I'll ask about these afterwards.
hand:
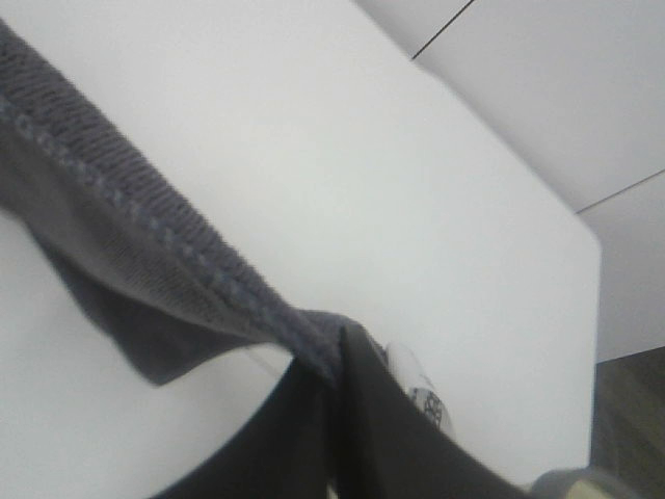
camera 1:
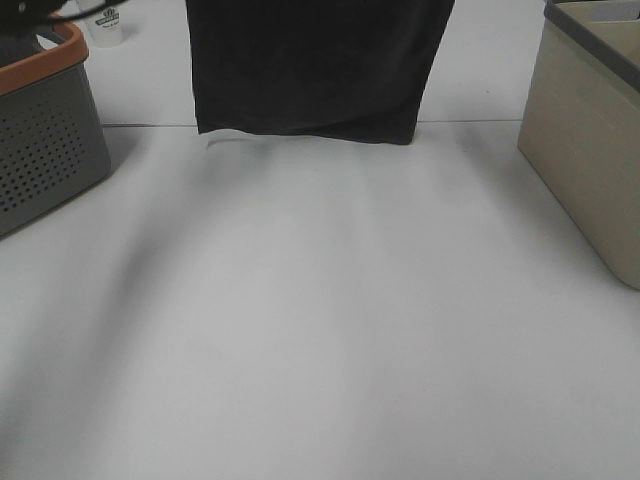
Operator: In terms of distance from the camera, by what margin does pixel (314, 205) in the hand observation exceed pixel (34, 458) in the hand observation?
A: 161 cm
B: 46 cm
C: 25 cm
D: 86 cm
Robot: C
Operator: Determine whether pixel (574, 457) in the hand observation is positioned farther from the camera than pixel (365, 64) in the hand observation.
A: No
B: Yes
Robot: A
